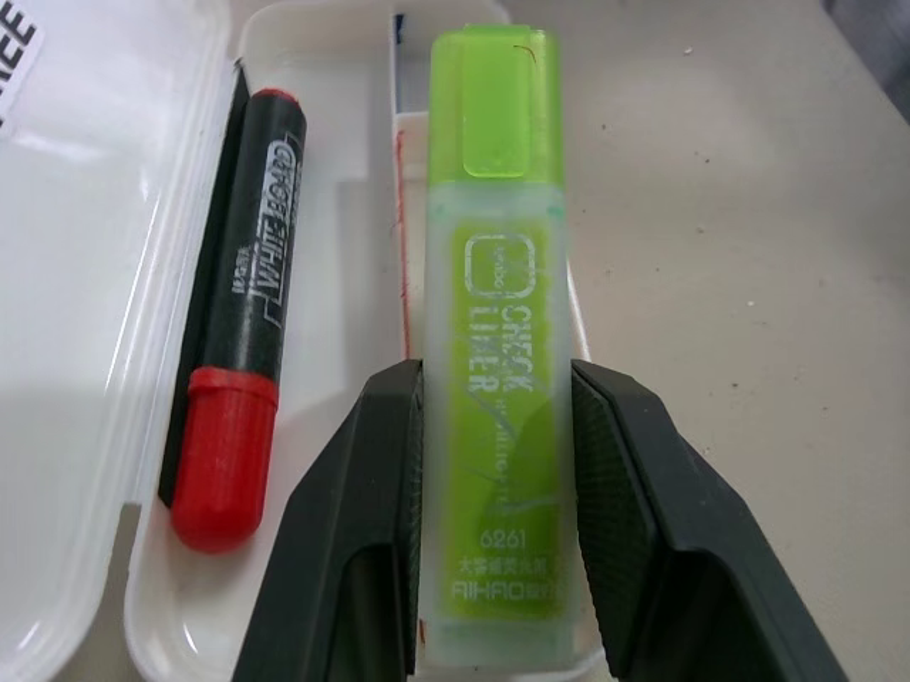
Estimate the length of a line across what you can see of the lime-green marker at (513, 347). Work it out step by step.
Real size ≈ 2.3 cm
Edges: (423, 353), (572, 344)
Size in pixels = √((572 − 423)² + (353 − 344)²) = 149 px
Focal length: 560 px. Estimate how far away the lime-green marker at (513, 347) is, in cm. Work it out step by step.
Depth = focal length × real size / size in pixels = 560 × 2.3 / 149 = 8.6 cm
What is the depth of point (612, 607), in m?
0.07
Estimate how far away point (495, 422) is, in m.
0.08
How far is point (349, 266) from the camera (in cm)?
14.5
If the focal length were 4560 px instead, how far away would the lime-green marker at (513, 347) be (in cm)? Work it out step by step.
Depth = focal length × real size / size in pixels = 4560 × 2.3 / 149 = 70.4 cm
